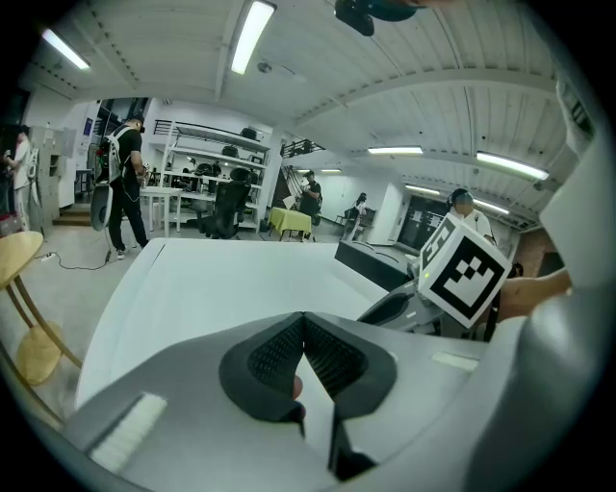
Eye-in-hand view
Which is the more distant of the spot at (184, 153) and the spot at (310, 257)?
The spot at (184, 153)
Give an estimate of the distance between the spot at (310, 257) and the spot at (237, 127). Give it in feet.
29.2 feet
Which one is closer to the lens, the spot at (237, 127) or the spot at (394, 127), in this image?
The spot at (394, 127)
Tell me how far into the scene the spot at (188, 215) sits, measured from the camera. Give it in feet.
8.3 feet
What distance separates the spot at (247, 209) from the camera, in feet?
11.2 feet
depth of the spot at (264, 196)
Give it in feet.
10.5 feet
